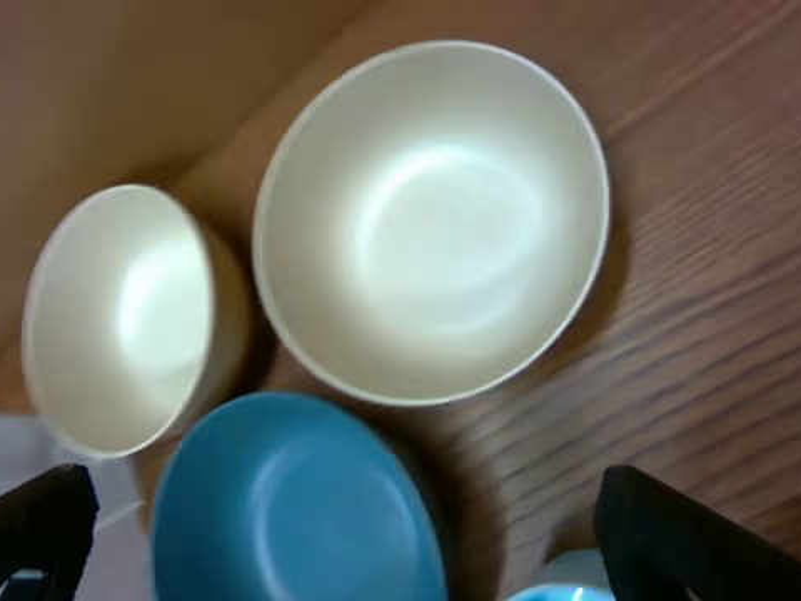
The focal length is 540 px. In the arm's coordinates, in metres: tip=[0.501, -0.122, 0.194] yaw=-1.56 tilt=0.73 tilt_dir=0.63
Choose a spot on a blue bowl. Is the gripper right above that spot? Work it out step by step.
Blue bowl: pixel (292, 499)
Where the gripper would land: (520, 420)
Offset right in the image ≈ -0.134 m
Offset up in the image ≈ -0.052 m
Image right, in the arm's axes = (cos(yaw), sin(yaw)) = (cos(-1.56), sin(-1.56)) = (0.011, -1.000)
Image up, in the arm's axes = (-sin(yaw), cos(yaw)) = (1.000, 0.011)
Move = offset right × image right + offset up × image up = -0.134 × (0.011, -1.000) + (-0.052) × (1.000, 0.011) = (-0.053, 0.133) m
New position = tip + move = (0.501, -0.122) + (-0.053, 0.133) = (0.448, 0.011) m
Distance to move = √((-0.053)² + 0.133²) = 0.143 m
Lined up (within 0.02 m)? 0.143 ≥ 0.02, so no
